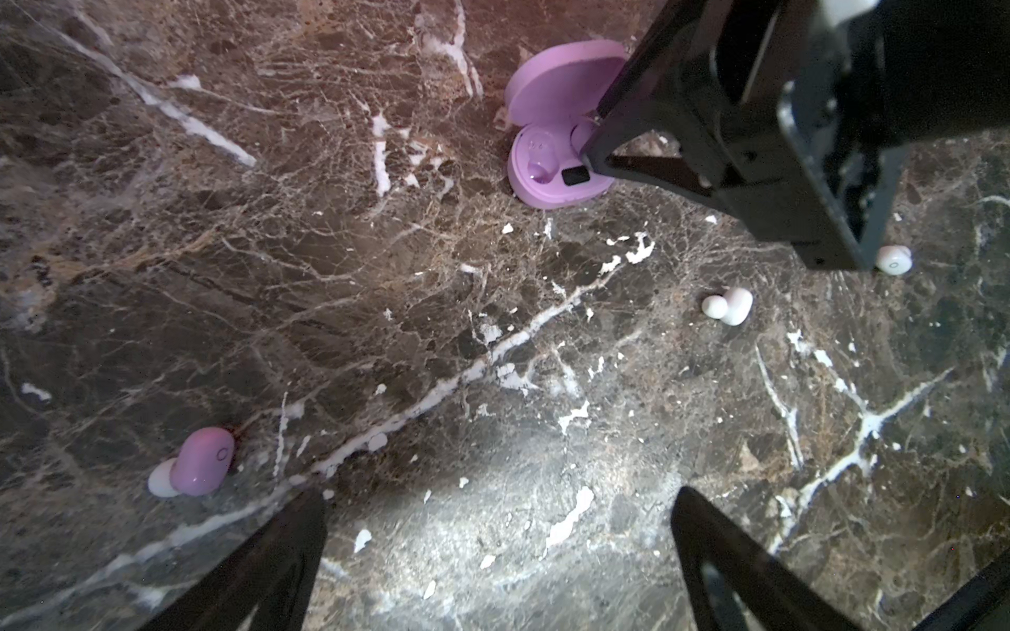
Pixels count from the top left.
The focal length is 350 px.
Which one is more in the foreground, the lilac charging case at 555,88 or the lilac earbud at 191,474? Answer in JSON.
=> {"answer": "lilac earbud"}
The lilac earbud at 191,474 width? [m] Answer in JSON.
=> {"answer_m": 0.017}
